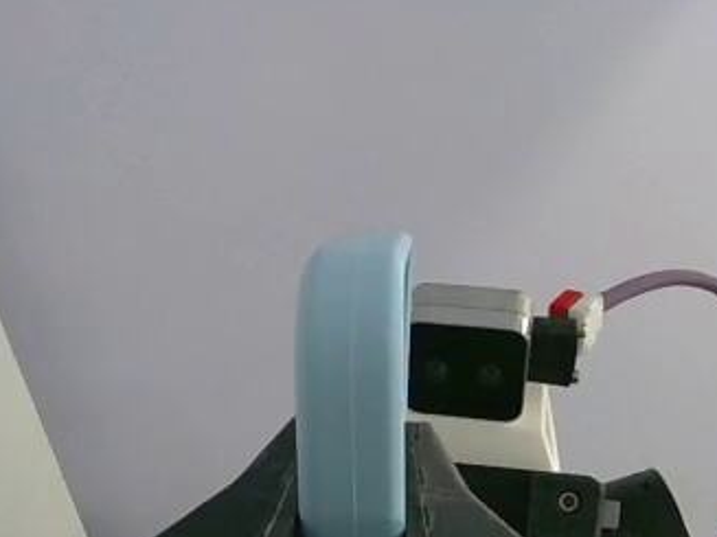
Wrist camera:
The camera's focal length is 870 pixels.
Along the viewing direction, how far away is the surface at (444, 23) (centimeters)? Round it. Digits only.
81
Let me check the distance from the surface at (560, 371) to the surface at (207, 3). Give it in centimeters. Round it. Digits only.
61
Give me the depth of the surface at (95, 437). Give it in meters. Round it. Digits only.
0.83
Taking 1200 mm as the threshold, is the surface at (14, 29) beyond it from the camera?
no
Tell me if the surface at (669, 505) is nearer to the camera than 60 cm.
yes
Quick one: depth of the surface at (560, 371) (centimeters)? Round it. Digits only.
29
